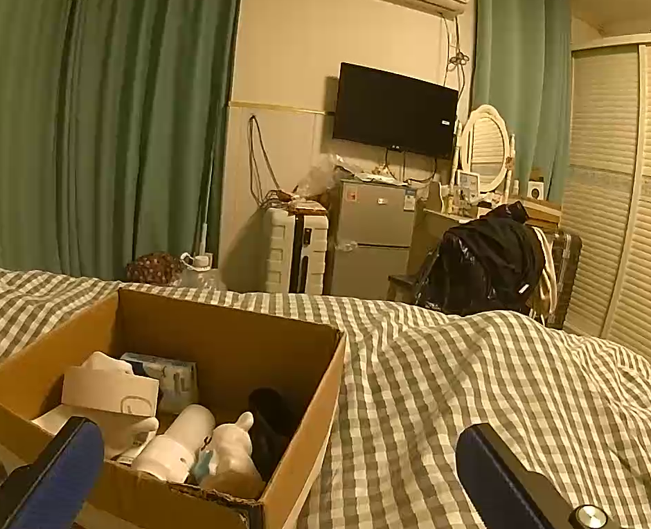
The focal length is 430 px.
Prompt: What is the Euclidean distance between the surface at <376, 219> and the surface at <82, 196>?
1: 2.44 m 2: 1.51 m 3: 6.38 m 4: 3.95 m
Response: 2

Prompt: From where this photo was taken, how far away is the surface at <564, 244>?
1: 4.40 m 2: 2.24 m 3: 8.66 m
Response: 2

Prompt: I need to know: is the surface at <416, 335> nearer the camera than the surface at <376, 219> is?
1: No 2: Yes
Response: 2

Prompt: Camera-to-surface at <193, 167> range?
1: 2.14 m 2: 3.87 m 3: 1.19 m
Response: 1

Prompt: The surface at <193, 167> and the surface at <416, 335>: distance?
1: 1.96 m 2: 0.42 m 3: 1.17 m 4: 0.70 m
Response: 1

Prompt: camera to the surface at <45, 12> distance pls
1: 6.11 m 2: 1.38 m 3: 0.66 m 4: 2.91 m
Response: 2

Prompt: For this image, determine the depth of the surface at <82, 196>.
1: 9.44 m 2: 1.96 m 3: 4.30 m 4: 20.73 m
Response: 2

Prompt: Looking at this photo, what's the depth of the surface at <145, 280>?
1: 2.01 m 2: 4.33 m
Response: 1

